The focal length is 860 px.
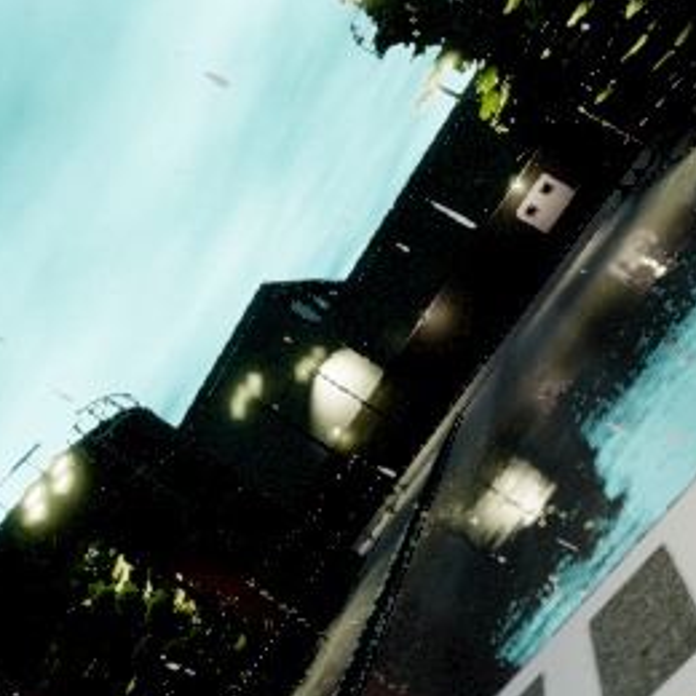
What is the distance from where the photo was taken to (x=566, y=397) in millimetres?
17143

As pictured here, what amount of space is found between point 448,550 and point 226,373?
161 feet

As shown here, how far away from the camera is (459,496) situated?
22.0 meters

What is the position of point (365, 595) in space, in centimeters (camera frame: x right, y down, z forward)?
(54, 774, 2644)

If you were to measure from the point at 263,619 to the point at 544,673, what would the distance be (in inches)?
876

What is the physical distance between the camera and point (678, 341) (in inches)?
464

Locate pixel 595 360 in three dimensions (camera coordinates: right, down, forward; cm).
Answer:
(427, 41, 1707)

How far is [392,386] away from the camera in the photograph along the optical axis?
205ft

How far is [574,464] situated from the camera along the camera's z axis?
12.2 m

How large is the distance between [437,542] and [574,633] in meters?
12.5

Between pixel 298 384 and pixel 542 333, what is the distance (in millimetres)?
32038

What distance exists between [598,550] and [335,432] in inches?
2191

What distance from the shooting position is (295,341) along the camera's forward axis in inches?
2518

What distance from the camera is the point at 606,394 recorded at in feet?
44.7

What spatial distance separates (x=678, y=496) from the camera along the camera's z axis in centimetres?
754

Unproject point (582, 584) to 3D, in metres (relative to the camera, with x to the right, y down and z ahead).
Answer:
(2.04, 2.17, 8.06)

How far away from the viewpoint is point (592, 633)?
6.93m

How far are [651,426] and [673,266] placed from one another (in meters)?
7.19
